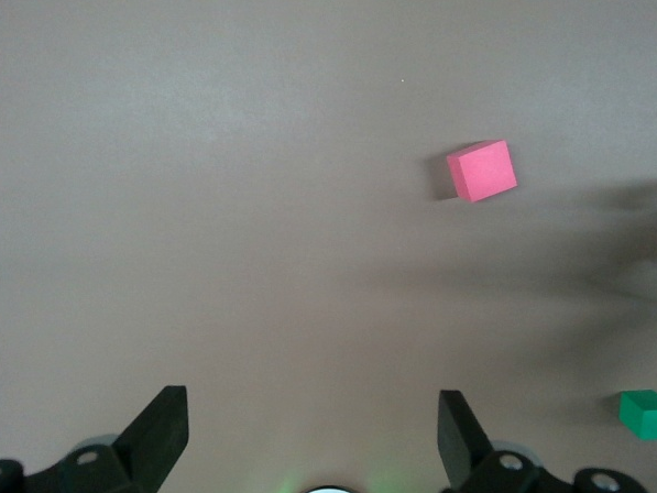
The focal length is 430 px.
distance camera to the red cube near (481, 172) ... 51.3 centimeters
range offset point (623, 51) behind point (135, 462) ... 41.6 centimeters
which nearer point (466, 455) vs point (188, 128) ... Point (466, 455)
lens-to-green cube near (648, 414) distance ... 59.3 centimeters
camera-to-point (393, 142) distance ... 56.6 centimeters
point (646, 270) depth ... 59.6 centimeters
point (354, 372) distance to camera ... 64.5 centimeters
